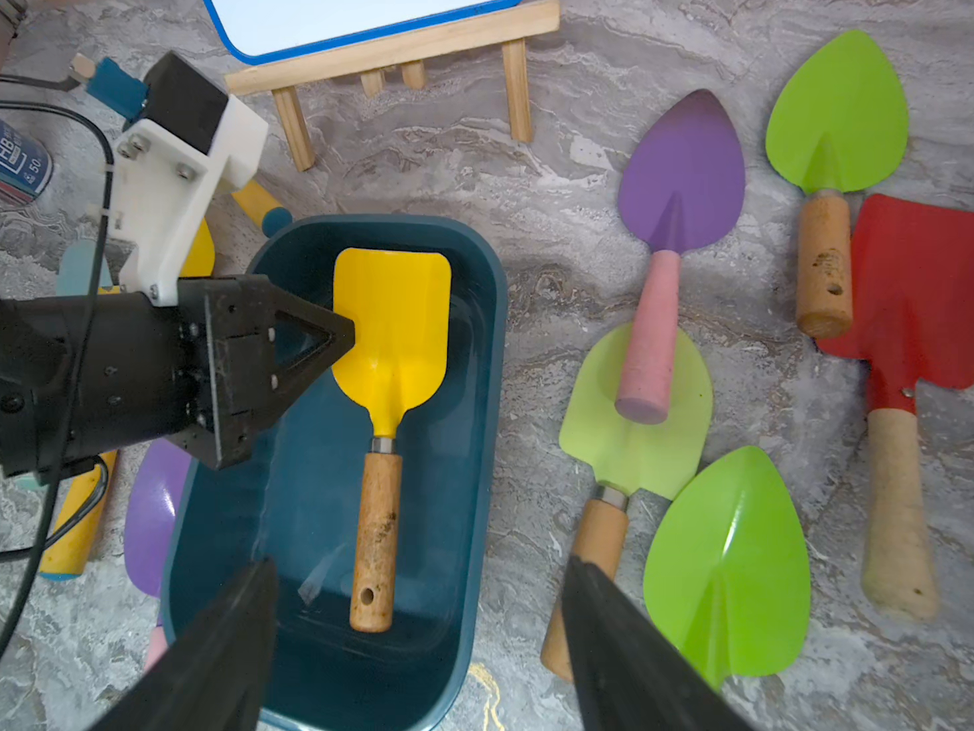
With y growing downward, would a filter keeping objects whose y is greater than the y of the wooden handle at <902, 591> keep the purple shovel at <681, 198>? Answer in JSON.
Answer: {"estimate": "no"}
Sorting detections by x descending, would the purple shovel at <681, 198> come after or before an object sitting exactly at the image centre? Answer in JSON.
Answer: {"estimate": "before"}
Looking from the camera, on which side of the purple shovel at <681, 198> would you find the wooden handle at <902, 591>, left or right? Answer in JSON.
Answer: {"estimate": "right"}
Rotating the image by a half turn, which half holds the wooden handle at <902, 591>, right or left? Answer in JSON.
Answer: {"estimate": "left"}
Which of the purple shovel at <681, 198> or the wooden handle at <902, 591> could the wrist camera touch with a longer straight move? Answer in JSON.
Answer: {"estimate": "the purple shovel"}
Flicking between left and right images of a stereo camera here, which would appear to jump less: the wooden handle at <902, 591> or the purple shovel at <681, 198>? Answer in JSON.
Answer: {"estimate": "the purple shovel"}
